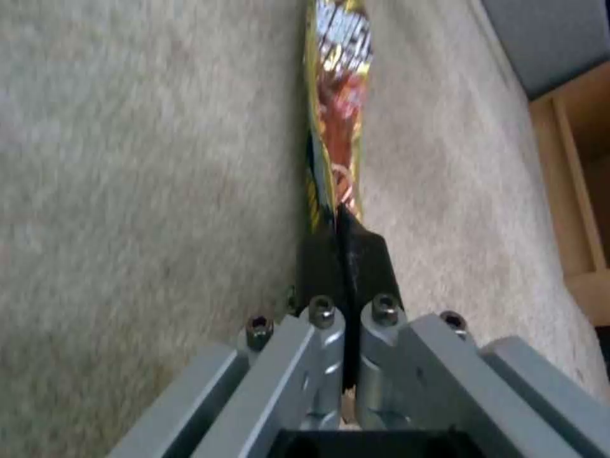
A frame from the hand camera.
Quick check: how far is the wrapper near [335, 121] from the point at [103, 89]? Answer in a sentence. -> As the crow flies, the wrapper near [335, 121] to the point at [103, 89] is 0.110 meters.
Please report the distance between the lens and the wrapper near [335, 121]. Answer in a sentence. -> The distance from the camera to the wrapper near [335, 121] is 0.174 meters.
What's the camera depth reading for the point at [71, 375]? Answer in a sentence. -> The photo places the point at [71, 375] at a depth of 0.096 meters.
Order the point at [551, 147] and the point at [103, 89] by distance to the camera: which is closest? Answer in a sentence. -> Comparing how far the point at [551, 147] and the point at [103, 89] are from the camera, the nearer is the point at [103, 89].
